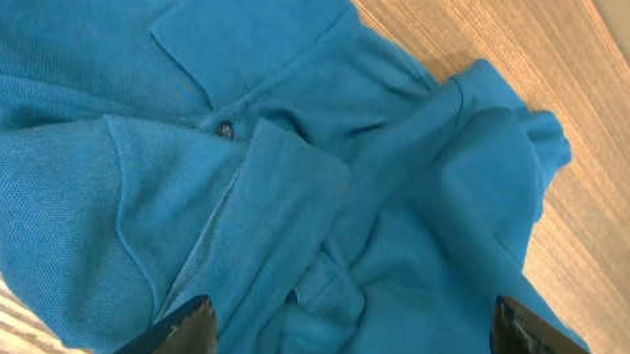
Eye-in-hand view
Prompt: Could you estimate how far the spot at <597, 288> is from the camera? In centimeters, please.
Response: 45.8cm

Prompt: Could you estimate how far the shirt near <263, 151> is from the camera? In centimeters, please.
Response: 24.4cm

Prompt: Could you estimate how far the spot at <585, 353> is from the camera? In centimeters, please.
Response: 6.4cm

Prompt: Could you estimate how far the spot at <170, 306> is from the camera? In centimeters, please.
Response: 21.0cm

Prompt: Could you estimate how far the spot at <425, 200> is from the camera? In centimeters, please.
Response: 30.4cm

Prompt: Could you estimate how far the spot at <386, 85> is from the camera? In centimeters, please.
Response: 31.8cm

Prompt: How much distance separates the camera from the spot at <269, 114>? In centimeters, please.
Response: 27.7cm

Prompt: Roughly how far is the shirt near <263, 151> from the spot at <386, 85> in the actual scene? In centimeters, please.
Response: 12.3cm

